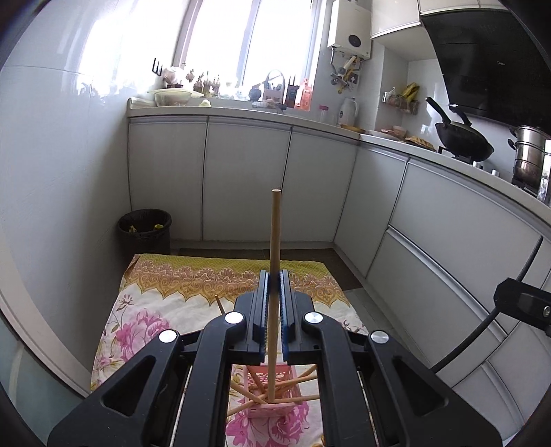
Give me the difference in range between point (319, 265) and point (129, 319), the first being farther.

about 328 millimeters

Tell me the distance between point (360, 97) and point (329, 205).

about 988 millimeters

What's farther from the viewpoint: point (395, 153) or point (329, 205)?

point (329, 205)

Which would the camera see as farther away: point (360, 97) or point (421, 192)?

point (360, 97)

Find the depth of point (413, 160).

about 718 millimeters

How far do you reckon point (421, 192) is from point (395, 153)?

about 233 millimeters

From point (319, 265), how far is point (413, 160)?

about 587 millimeters

